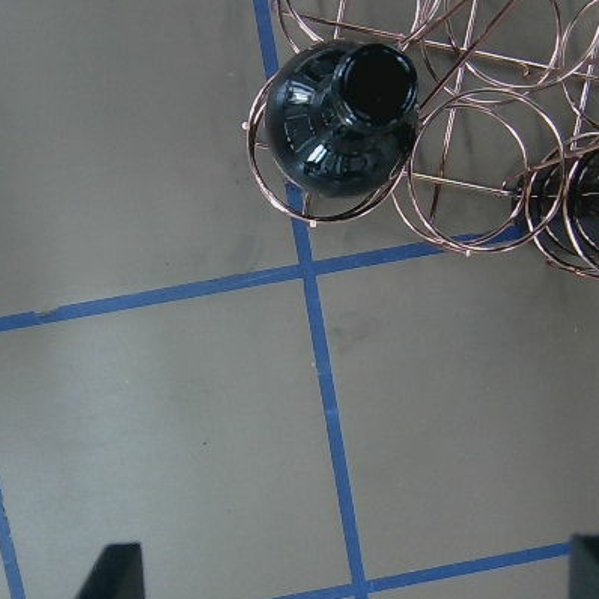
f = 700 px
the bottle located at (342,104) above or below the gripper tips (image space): above
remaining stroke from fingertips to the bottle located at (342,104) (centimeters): 8
